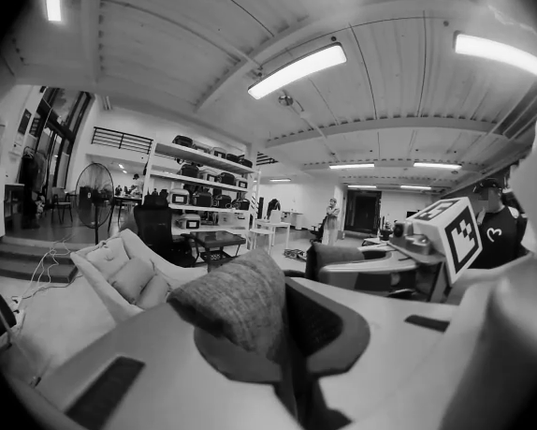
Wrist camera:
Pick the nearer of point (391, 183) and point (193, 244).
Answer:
point (193, 244)
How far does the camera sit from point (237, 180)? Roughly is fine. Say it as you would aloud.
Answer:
nine feet
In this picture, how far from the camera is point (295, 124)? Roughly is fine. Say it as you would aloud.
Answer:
nine feet
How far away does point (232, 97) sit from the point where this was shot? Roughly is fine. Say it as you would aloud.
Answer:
six feet
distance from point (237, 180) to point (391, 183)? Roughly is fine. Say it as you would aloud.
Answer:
nineteen feet
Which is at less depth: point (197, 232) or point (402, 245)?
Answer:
point (402, 245)
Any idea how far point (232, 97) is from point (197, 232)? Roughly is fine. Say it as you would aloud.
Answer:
eight feet
